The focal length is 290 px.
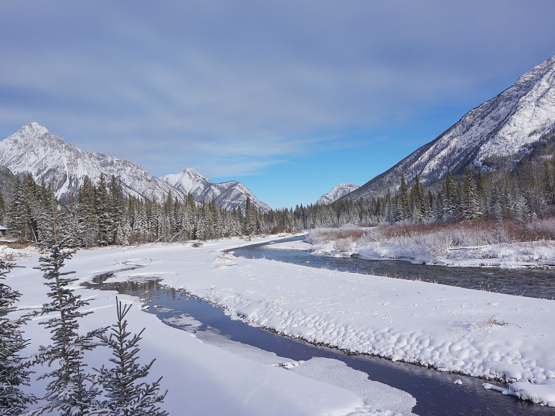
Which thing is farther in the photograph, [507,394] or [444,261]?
[444,261]

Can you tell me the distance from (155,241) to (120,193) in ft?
47.1

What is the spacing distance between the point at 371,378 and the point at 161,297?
53.5ft

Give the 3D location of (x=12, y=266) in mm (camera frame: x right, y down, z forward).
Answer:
(-5096, 1135, 5664)

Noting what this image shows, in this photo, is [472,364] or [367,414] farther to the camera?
[472,364]

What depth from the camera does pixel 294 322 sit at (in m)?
14.0

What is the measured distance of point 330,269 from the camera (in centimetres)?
2984

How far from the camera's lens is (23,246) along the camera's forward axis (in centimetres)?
4984

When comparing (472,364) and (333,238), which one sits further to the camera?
(333,238)

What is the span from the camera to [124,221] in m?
65.7

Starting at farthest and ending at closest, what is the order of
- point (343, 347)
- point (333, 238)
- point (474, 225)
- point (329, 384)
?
point (333, 238) → point (474, 225) → point (343, 347) → point (329, 384)

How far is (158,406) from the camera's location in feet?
22.6

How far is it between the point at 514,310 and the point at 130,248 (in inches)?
2390

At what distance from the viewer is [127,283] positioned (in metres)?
26.1

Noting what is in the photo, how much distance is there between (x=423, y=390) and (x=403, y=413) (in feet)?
5.17

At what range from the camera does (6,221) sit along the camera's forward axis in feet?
191

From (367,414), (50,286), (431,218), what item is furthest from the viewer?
(431,218)

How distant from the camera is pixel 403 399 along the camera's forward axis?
26.0 feet

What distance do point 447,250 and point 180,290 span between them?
26871 mm

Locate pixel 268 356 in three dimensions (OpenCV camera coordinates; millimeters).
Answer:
(-335, 5501, 10922)

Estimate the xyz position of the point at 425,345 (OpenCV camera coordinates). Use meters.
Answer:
(5.22, 4.85, 10.40)

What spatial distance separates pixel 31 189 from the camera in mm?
57750

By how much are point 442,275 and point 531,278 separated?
5.48m
